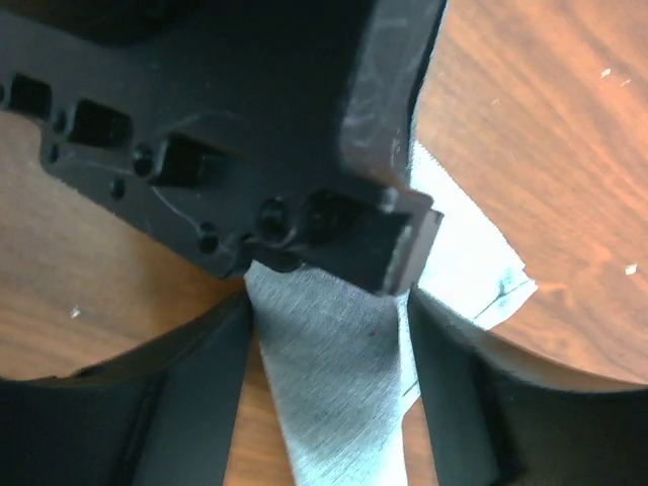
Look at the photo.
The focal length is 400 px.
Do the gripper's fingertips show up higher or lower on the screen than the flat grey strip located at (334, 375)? The gripper's fingertips are higher in the 2D image.
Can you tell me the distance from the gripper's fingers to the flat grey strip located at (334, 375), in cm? From the end effector fingertips to the flat grey strip located at (334, 375) it is 2.8 cm.
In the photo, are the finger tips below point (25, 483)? No.
